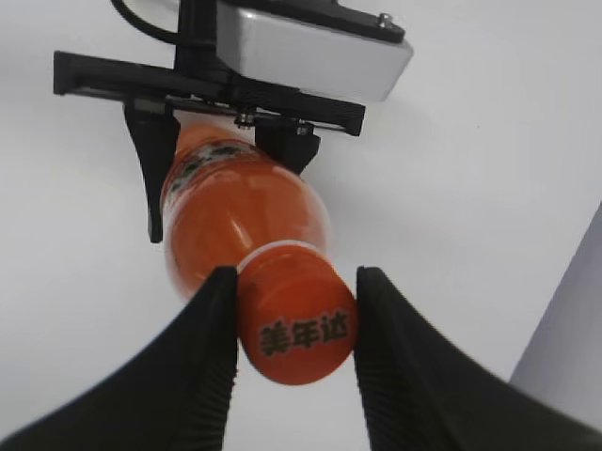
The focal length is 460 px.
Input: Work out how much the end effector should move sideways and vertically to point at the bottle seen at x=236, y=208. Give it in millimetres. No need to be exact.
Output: 19 mm left and 13 mm up.
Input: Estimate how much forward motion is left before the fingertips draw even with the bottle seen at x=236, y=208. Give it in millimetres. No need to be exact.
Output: 34 mm.
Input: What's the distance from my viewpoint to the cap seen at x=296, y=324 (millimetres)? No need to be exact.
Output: 107 mm.
